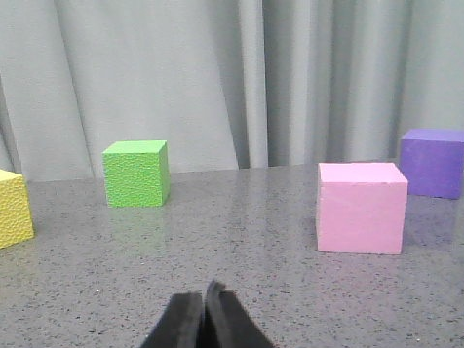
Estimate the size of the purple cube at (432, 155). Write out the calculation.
Physical span ≈ 7.2 cm
Opposite edges: (428, 195), (435, 129)
Span in pixels = √((435 − 428)² + (195 − 129)²) = 66 px
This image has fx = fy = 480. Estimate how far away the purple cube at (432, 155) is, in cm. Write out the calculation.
Depth = focal length × physical span ÷ span in pixels = 480 × 7.2 ÷ 66 = 52.4 cm
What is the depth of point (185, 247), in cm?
40.7
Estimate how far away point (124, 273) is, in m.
0.36
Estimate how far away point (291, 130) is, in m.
0.66
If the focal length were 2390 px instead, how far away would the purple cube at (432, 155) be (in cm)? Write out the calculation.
Depth = focal length × physical span ÷ span in pixels = 2390 × 7.2 ÷ 66 = 260.7 cm
